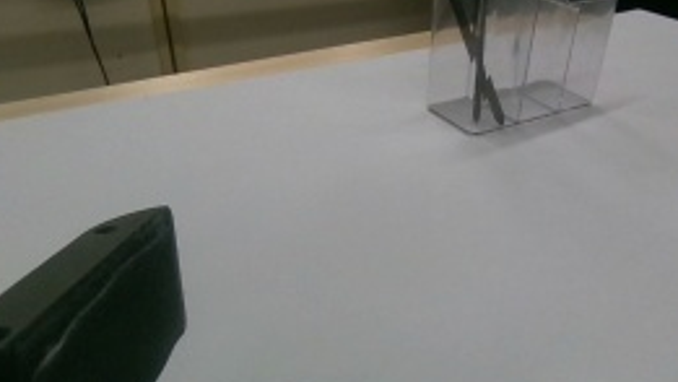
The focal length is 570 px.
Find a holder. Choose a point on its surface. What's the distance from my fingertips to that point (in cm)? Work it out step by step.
Where the fingertips would meet: at (438, 228), depth ≈ 11.4 cm
Holder: at (515, 40), depth ≈ 36.7 cm
Forward = object depth - fingertip depth = 36.7 - 11.4 = 25.3 cm
Right of the fingertips ≈ 7.2 cm
Down from the fingertips ≈ -10.6 cm
Distance = sqrt(forward^2 + right^2 + down^2) = sqrt(25.3^2 + 7.2^2 + (-10.6)^2) = 28.4 cm
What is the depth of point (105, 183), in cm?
32.5
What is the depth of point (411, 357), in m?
0.23
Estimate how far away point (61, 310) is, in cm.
6.4
